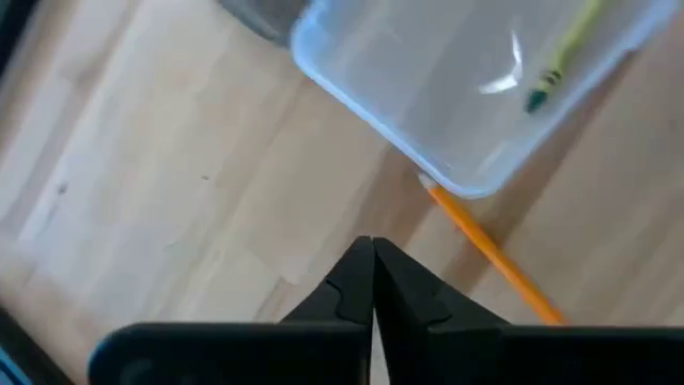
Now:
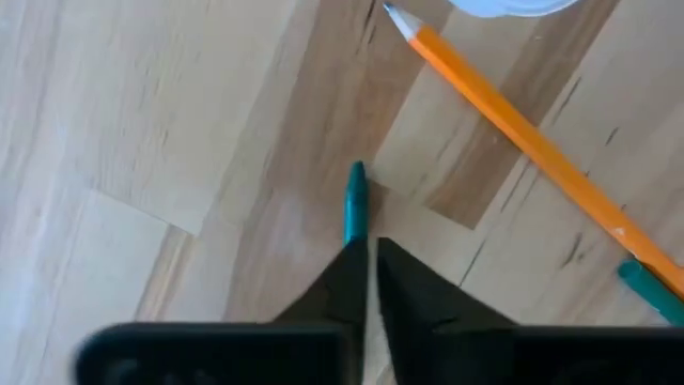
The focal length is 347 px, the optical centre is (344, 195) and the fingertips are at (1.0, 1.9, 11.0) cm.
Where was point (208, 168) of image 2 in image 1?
[310, 245]
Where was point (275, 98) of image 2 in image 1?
[350, 215]
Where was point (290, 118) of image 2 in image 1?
[357, 225]
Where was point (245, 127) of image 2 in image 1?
[333, 226]
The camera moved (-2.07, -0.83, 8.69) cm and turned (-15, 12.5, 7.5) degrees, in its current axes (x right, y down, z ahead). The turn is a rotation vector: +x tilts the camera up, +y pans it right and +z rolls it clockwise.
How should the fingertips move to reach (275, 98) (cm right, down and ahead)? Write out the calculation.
In image 1: (350, 215)
Lens distortion: small
Corrected for the turn = (350, 215) rotated by (15, -12.5, -7.5) degrees = (269, 127)
Shift in y = 127 - 98 = 29 px
Pixels from centre = 127 - 195 = -68 px
Depth = (focal length * move down - pixels from centre * move ahead) / shift = (347 * (-0.83) - (-68) * 8.69) / 29 = (-288.01 - (-590.92)) / 29 = 302.91 / 29 = 10.4 cm
Right of the camera = (x - centre x) * depth / focal length = (275 - 344) * 10.4 / 347 = -2.1 cm
Down from the camera = (y - centre y) * depth / focal length = (98 - 195) * 10.4 / 347 = -2.9 cm
Offset = (right, down, depth) - fingertips = (-2.1, -2.9, 10.4) - (1.0, 1.9, 11.0) = (-3.1, -4.8, -0.6) cm
Is that point where the fingertips would close? no
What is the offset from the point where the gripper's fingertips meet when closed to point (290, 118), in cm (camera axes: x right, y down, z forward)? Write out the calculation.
In image 1: (357, 225)
Lens distortion: small, but the point shifts too little to triangulate reliably
Depth by eye ~ 11.4 cm
Right of the camera = (x - centre x) * depth / focal length = (290 - 344) * 11.4 / 347 = -1.8 cm
Down from the camera = (y - centre y) * depth / focal length = (118 - 195) * 11.4 / 347 = -2.5 cm
Offset = (right, down, depth) - fingertips = (-1.8, -2.5, 11.4) - (1.0, 1.9, 11.0) = (-2.8, -4.4, 0.4) cm
Is that point where the fingertips would close? no
